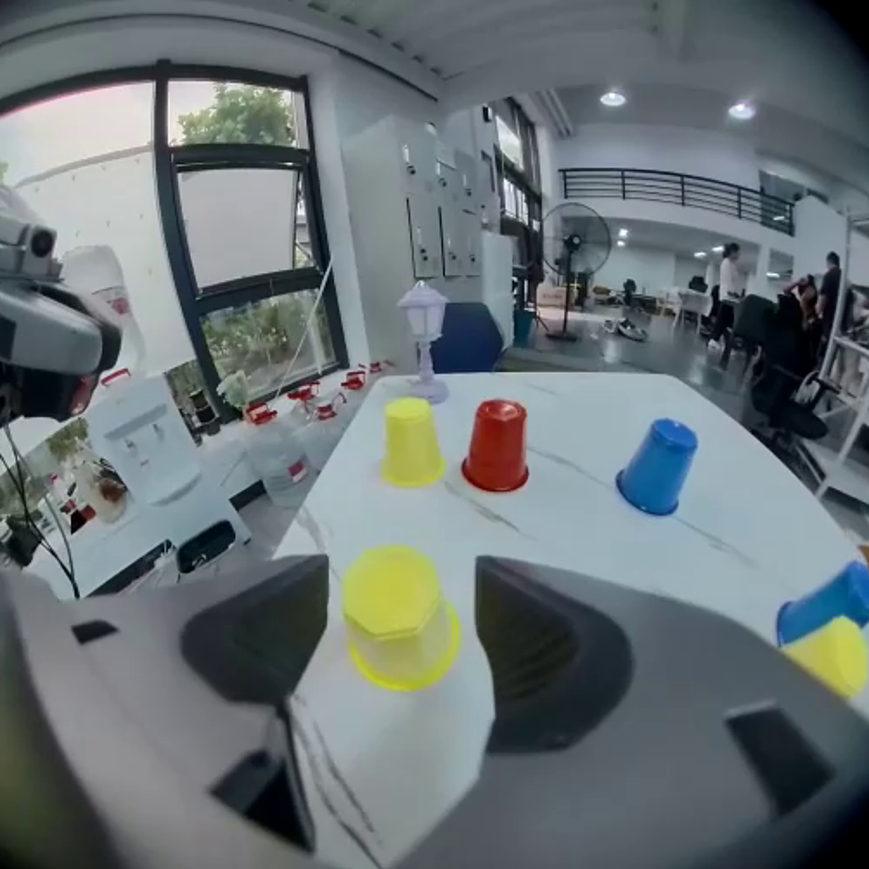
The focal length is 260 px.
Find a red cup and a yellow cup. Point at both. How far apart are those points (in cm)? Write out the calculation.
Red cup: pixel (497, 444), depth ≈ 23.7 cm
Yellow cup: pixel (414, 440), depth ≈ 25.7 cm
Gap in the image plane ≈ 7.8 cm
Depth gap = 25.7 - 23.7 = 2.0 cm
Distance = √(gap in the image plane² + depth gap²) = √(7.8² + 2.0²) = 8.1 cm
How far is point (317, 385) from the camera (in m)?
1.392
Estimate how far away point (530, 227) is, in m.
2.631
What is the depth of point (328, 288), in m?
1.656
